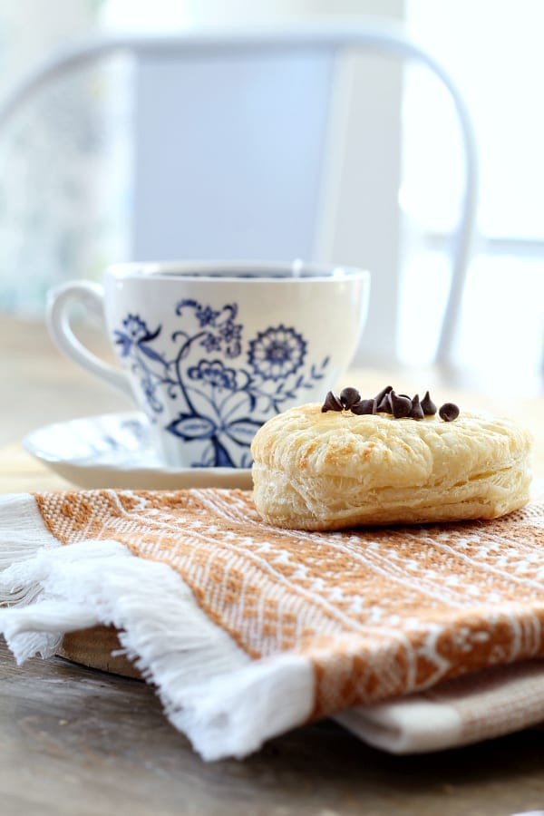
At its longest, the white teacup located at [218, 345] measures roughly 4.1 inches.
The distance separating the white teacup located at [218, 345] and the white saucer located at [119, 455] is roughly 2.3 inches.
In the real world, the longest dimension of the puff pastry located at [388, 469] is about 3.0 inches.
